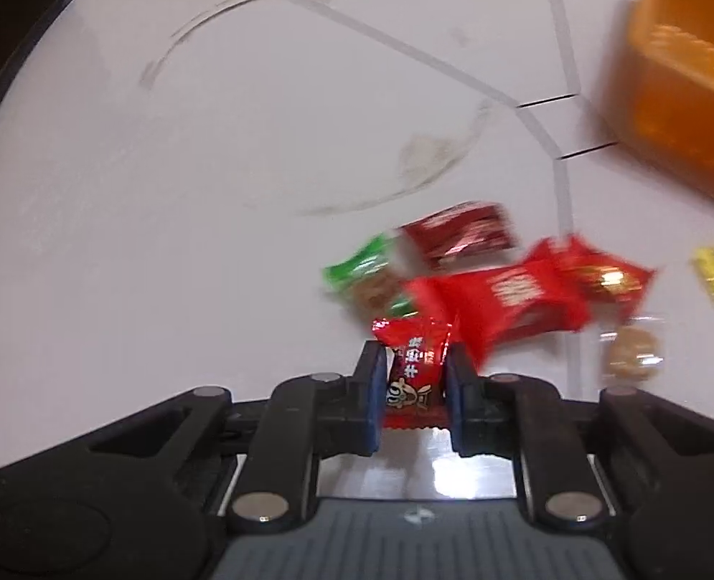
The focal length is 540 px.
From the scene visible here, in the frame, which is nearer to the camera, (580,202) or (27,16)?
(580,202)

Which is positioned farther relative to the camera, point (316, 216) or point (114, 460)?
point (316, 216)

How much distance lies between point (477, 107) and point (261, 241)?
14.8 cm

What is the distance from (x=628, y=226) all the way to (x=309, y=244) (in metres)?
0.163

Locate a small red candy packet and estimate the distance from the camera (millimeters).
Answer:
(414, 368), 140 millimeters

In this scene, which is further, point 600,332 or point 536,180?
point 536,180

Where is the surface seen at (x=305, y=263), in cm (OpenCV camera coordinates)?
(-2.3, -1.2, 24.1)

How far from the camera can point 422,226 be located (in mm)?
237

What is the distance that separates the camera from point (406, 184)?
10.34 inches

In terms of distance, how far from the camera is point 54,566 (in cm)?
4.9

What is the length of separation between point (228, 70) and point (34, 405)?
8.74 inches

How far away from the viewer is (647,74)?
246 millimetres

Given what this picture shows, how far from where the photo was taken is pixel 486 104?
294mm

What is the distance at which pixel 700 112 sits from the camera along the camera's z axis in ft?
0.799

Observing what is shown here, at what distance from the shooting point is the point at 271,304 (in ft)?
0.757

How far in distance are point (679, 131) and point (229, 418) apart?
11.73 inches

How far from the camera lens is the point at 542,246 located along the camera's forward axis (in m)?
0.221

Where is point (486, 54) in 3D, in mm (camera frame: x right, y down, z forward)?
(83, -153, 317)
